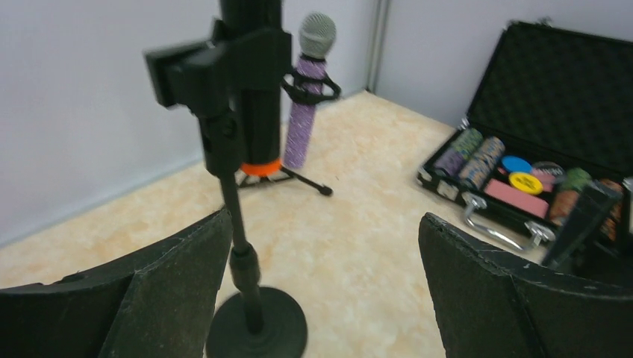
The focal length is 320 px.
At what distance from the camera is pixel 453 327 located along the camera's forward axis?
0.354ft

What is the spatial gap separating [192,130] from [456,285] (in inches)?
22.89

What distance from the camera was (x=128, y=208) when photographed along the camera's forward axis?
19.53 inches

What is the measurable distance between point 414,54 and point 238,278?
0.730 metres

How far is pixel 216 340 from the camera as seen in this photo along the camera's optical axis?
1.088ft

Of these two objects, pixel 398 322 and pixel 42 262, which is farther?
pixel 42 262

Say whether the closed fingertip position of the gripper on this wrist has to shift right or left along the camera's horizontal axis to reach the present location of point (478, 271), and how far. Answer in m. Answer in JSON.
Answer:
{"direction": "right", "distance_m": 0.044}

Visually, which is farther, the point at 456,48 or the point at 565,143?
the point at 456,48

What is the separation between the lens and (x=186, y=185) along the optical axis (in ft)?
1.786

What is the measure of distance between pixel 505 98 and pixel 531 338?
67.7 cm

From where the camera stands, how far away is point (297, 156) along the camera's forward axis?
53.5 centimetres

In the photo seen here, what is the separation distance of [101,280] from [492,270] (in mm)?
94

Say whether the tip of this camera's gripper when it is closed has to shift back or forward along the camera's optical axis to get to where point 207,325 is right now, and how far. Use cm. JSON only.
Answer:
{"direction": "back", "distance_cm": 2.8}

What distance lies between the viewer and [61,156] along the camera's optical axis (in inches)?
18.15

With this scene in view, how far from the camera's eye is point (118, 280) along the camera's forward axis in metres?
0.072

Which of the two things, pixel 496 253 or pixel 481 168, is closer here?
pixel 496 253

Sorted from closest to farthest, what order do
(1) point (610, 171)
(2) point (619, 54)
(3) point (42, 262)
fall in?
1. (3) point (42, 262)
2. (2) point (619, 54)
3. (1) point (610, 171)

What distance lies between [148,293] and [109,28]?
0.485 m

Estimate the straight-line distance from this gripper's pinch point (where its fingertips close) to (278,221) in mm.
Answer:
351

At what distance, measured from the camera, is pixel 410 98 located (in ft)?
2.850

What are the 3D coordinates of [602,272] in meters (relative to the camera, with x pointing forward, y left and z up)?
(0.243, -0.214, -0.071)

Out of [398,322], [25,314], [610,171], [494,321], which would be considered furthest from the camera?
[610,171]

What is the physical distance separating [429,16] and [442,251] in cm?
76.6

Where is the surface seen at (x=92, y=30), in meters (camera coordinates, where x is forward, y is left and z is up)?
(0.419, 0.302, 0.196)

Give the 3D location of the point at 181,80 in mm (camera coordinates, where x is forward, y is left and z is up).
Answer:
(157, 69, 48)

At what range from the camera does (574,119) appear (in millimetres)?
576

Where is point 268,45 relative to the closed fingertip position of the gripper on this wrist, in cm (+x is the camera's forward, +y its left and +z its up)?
(3.6, 3.1, 9.6)
